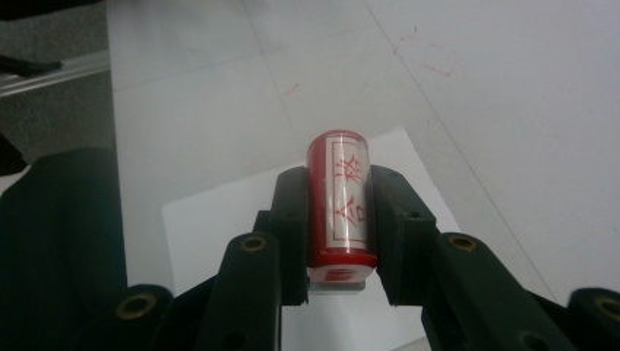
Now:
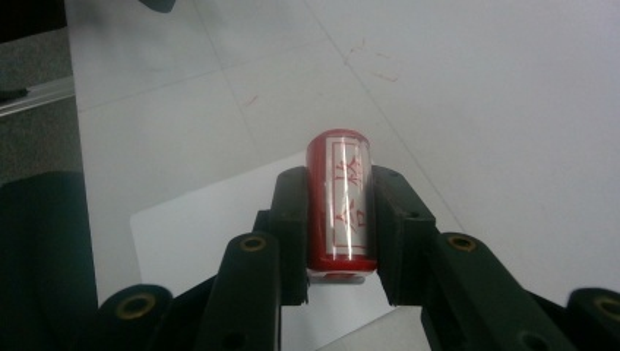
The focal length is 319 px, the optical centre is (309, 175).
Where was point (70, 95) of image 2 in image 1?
[103, 70]
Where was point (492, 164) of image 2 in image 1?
[555, 175]
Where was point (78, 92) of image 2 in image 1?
[113, 71]
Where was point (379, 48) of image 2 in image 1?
[432, 38]
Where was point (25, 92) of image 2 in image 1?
[59, 65]
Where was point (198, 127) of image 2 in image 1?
[235, 115]
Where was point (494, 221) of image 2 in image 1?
[556, 240]
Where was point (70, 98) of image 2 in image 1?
[103, 73]
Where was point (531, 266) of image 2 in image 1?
hidden
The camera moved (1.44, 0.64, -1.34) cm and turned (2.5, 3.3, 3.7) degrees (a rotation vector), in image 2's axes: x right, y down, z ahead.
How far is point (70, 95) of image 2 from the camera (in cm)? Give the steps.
In image 1: (103, 70)
Lens distortion: small
Without the rotation = (103, 70) rotated by (-2.5, -3.3, -3.7) degrees = (73, 96)
Shift in x = 73 - 70 = 3 px, too small to triangulate
Depth ≈ 112.2 cm
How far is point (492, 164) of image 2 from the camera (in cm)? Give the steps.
In image 1: (555, 175)
Lens distortion: small
Without the rotation = (555, 175) rotated by (-2.5, -3.3, -3.7) degrees = (527, 174)
Shift in x = 527 - 492 = 35 px
Pixels from centre = 527 - 309 = 218 px
Depth = (focal length · move right - pixels from centre · move ahead) / shift = (319 · 1.44 - 218 · (-1.34)) / 35 = (459.36 - (-292.12)) / 35 = 751.48 / 35 = 21.5 cm
